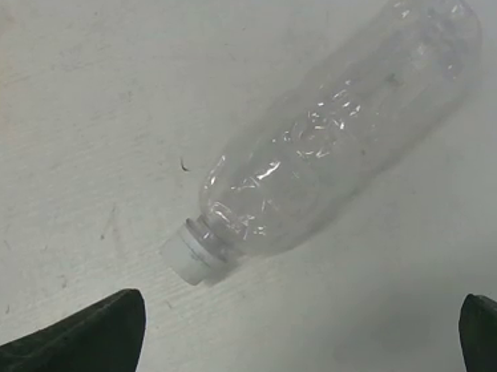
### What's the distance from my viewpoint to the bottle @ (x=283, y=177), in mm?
Roughly 277 millimetres.

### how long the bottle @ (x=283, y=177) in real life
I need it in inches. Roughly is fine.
Roughly 9 inches.

